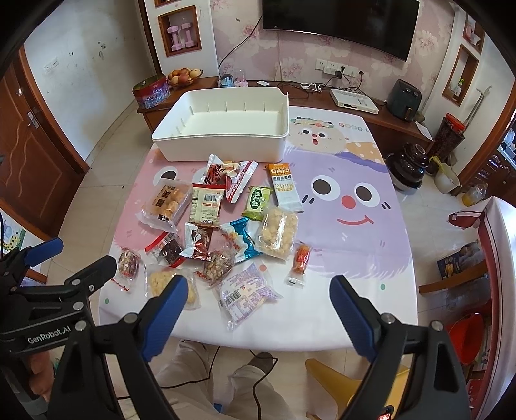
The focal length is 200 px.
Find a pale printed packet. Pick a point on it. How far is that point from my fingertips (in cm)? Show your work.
Where the fingertips would meet: at (260, 276), depth ≈ 12.9 cm
Pale printed packet: at (247, 296), depth ≈ 26.8 cm
Ahead = object depth - fingertip depth = 26.8 - 12.9 = 13.9 cm
Right of the fingertips ≈ -1.8 cm
Down from the fingertips ≈ 6.9 cm
Total distance = sqrt(ahead^2 + right^2 + down^2) = sqrt(13.9^2 + (-1.8)^2 + 6.9^2) = 15.6 cm
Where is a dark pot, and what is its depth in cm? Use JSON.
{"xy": [410, 168], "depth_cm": 105.1}
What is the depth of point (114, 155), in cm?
149.7
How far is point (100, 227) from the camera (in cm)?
112.3
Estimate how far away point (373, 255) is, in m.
0.328
